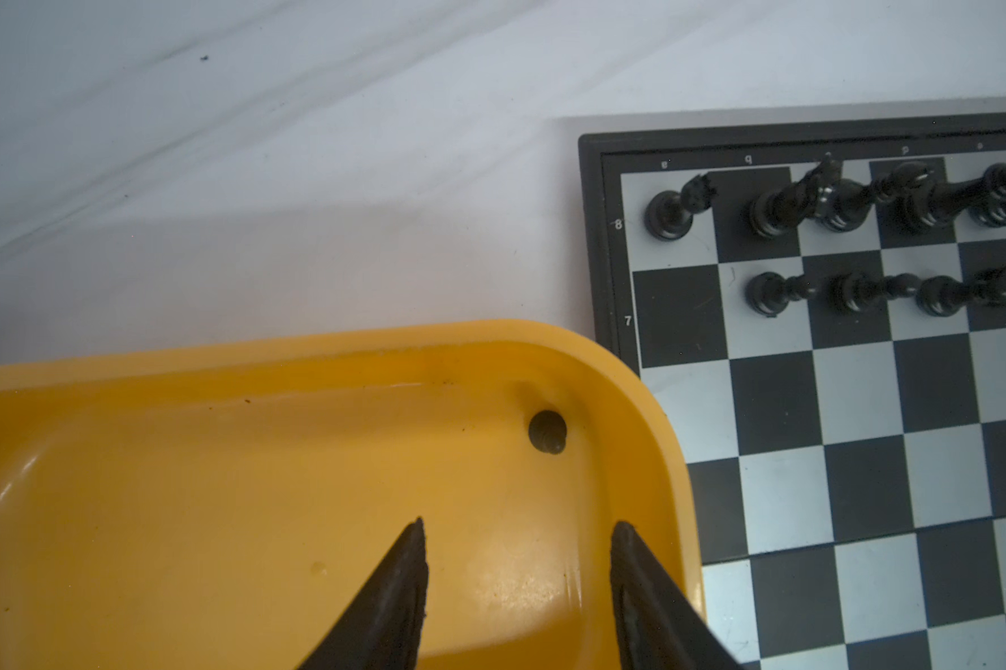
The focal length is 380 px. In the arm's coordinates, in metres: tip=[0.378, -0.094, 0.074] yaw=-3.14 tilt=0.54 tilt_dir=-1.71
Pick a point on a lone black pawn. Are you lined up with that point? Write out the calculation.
Lone black pawn: at (549, 432)
Going straight down, the gripper lands at: (503, 473)
Gap right in the picture ≈ 0.017 m
Gap up in the picture ≈ 0.017 m
Picture right, in the arm's axes = (cos(yaw), sin(yaw)) = (cos(-3.14), sin(-3.14)) = (-1.000, -0.002)
Picture up, in the arm's axes = (-sin(yaw), cos(yaw)) = (0.002, -1.000)
Move = gap right × picture right + gap up × picture up = 0.017 × (-1.000, -0.002) + 0.017 × (0.002, -1.000) = (-0.017, -0.017) m
New position = tip + move = (0.378, -0.094) + (-0.017, -0.017) = (0.361, -0.111) m
Length of the move = √((-0.017)² + (-0.017)²) = 0.024 m
Lined up (within 0.02 m)? 0.024 ≥ 0.02, so no
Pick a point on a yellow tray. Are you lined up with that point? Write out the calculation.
Yellow tray: at (217, 363)
Going straight down, the gripper lands at: (503, 473)
Gap right in the picture ≈ -0.072 m
Gap up in the picture ≈ 0.044 m
Picture right, in the arm's axes = (cos(yaw), sin(yaw)) = (cos(-3.14), sin(-3.14)) = (-1.000, -0.002)
Picture up, in the arm's axes = (-sin(yaw), cos(yaw)) = (0.002, -1.000)
Move = gap right × picture right + gap up × picture up = -0.072 × (-1.000, -0.002) + 0.044 × (0.002, -1.000) = (0.072, -0.044) m
New position = tip + move = (0.378, -0.094) + (0.072, -0.044) = (0.450, -0.138) m
Length of the move = √(0.072² + (-0.044)²) = 0.084 m
Lined up (within 0.02 m)? 0.084 ≥ 0.02, so no
